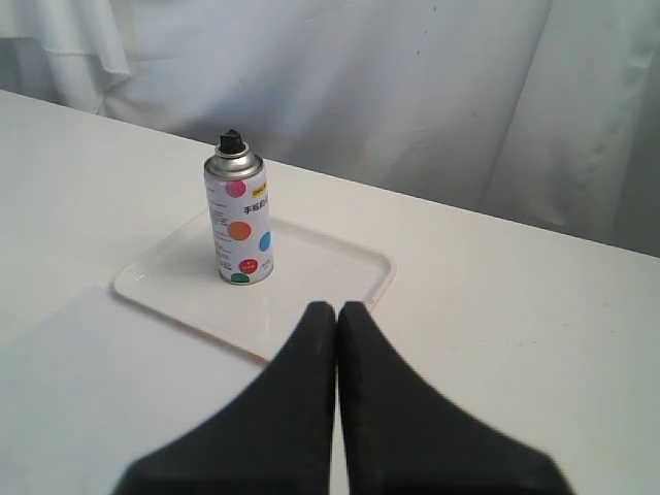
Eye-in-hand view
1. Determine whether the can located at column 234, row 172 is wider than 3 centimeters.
Yes.
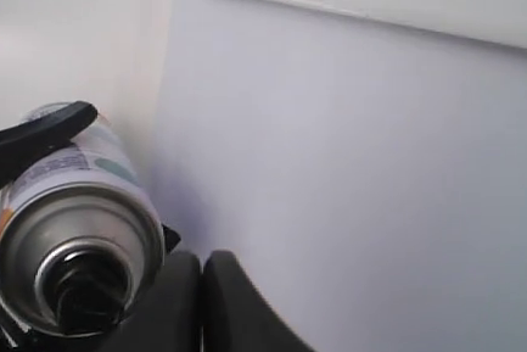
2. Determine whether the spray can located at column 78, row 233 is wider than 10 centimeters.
No.
